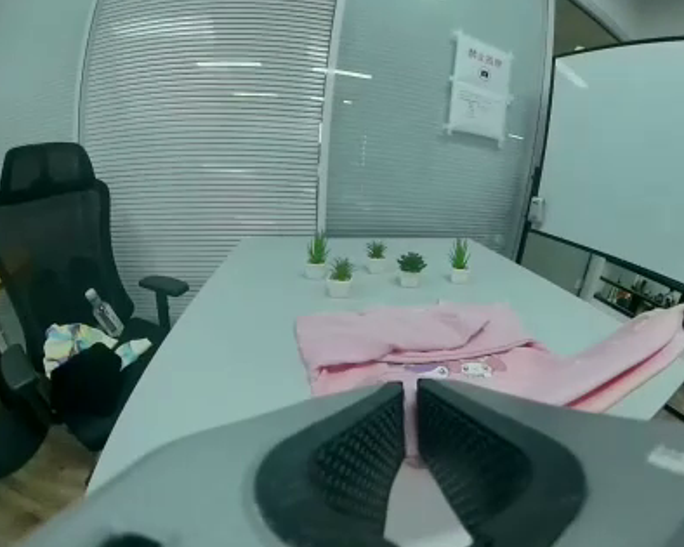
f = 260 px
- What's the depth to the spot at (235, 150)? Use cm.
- 96.0 cm, roughly.
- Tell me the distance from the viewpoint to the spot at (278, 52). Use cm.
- Approximately 82.4 cm.
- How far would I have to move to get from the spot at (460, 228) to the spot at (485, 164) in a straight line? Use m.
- Estimated: 0.350 m.
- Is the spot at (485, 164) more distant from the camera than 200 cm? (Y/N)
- N
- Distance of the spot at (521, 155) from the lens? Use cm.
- Roughly 108.5 cm.
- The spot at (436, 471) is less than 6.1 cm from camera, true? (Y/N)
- N
